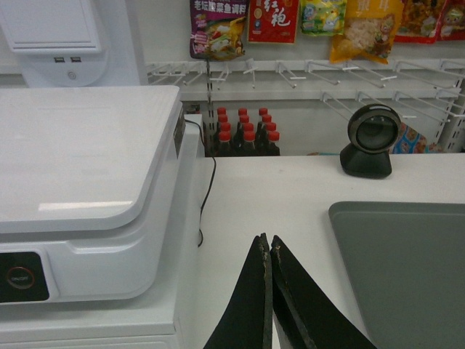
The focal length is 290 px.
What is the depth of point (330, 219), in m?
0.453
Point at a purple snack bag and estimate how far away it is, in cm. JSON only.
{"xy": [216, 28], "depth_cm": 86.0}
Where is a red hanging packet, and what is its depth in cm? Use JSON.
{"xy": [272, 21], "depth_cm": 87.2}
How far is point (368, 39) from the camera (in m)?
0.901
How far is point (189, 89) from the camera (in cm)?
100.3
